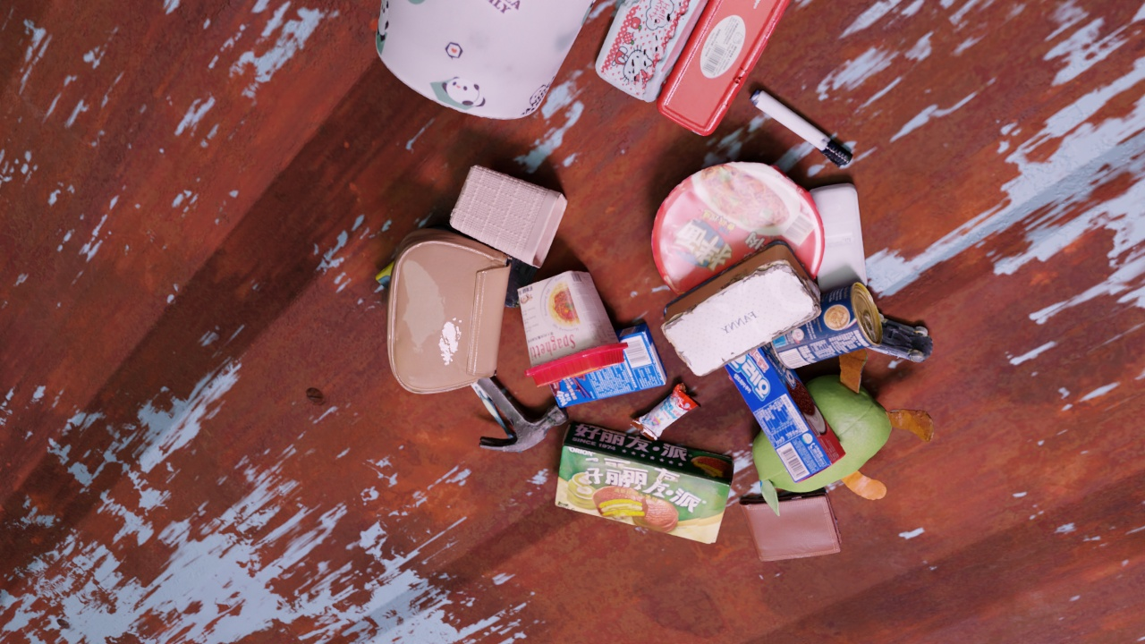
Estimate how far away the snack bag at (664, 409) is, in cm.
111.7
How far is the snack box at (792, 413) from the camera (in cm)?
99.1
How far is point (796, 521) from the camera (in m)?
1.148
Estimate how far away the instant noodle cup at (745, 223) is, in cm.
94.8
